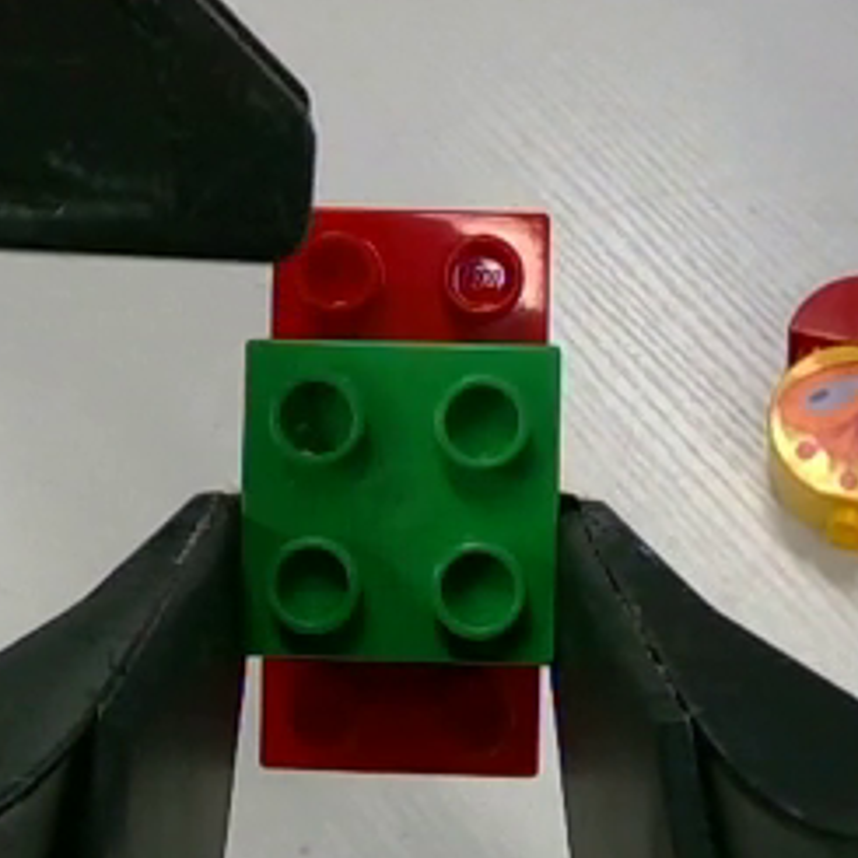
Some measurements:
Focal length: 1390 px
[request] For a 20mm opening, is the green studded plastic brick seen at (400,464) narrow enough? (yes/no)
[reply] no
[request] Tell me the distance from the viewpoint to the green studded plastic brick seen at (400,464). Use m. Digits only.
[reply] 0.135
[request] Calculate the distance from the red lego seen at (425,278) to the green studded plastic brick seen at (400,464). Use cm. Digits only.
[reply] 2.6
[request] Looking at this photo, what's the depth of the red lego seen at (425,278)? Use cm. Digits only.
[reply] 15.3
